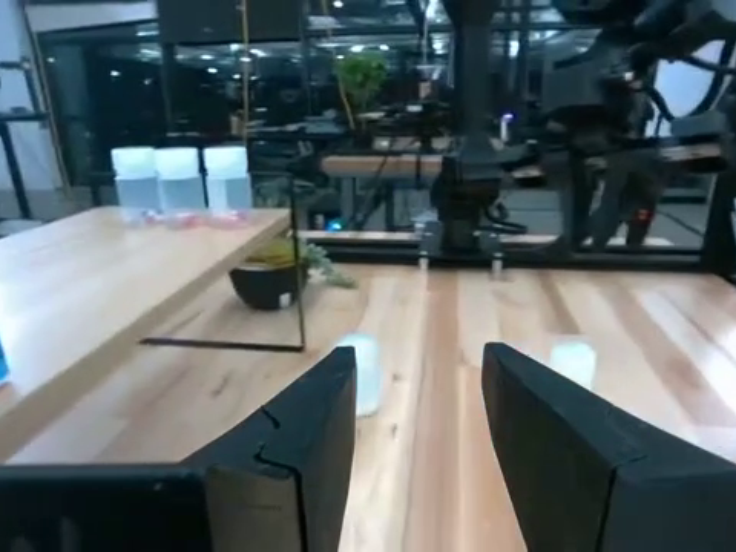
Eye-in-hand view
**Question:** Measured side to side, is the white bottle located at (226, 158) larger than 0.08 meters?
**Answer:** No.

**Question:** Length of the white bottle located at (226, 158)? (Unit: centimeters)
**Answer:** Roughly 5 centimeters.

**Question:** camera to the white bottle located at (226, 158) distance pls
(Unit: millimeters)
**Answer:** Roughly 395 millimeters.

